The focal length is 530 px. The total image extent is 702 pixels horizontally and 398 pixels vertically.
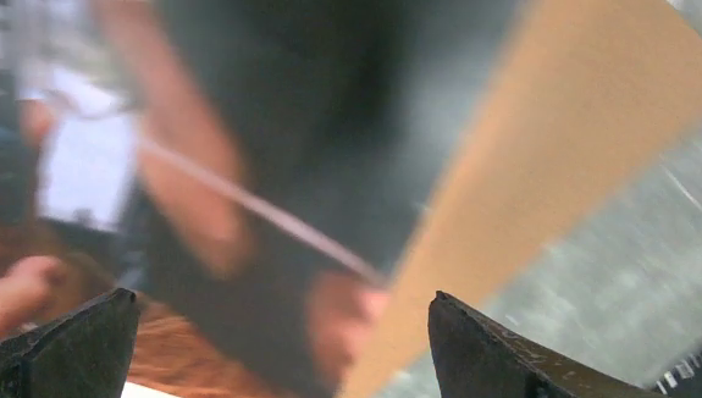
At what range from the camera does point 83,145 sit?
0.21 meters

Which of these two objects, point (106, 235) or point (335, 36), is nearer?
point (335, 36)

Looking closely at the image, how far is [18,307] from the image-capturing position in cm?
24.2

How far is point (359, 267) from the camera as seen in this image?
0.24 m

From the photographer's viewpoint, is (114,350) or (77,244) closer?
(114,350)

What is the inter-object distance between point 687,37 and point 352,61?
116 mm

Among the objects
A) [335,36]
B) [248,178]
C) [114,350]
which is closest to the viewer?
[114,350]

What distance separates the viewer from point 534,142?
213mm

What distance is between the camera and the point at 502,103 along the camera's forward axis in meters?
0.21

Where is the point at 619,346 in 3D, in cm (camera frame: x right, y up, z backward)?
(12.6, -7.0, -25.5)

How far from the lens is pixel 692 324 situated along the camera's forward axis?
0.25m

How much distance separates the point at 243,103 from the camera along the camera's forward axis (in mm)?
204

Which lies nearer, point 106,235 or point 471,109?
point 471,109

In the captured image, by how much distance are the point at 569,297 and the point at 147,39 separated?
8.21 inches

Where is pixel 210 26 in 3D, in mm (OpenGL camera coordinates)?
(-51, 62, -192)

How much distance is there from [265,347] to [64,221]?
4.36 inches

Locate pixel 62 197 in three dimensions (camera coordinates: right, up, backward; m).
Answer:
(-0.126, 0.001, -0.220)

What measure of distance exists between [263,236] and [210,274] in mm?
32

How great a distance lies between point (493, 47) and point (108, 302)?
0.507 ft

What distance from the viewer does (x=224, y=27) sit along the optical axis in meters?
0.19

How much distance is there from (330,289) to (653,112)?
0.15 metres

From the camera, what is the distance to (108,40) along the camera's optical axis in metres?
0.19

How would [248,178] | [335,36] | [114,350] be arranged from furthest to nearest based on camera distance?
[248,178] > [335,36] > [114,350]
